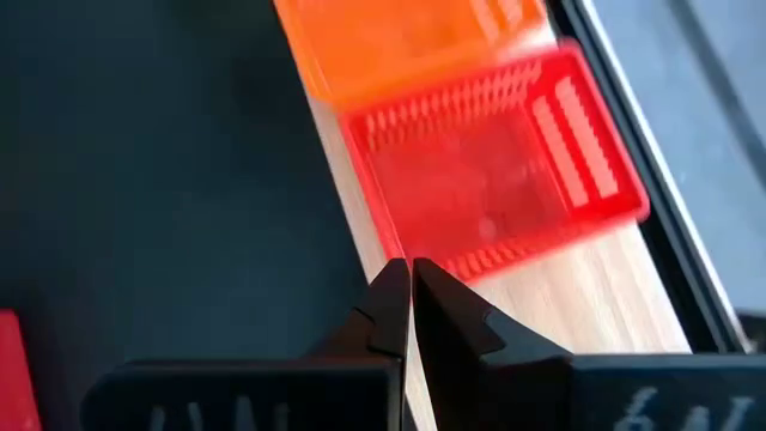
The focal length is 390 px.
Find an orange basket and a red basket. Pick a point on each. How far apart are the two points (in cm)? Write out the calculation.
Orange basket: pixel (374, 47), depth ≈ 29.1 cm
Red basket: pixel (496, 171), depth ≈ 27.6 cm
Offset in the image plane ≈ 12.8 cm
Depth offset = 29.1 − 27.6 = 1.5 cm
Straight-line distance = √(offset in the image plane² + depth offset²) = √(12.8² + 1.5²) = 12.9 cm
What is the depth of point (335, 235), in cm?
30.3
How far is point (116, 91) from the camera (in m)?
0.317
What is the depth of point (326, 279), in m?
0.297
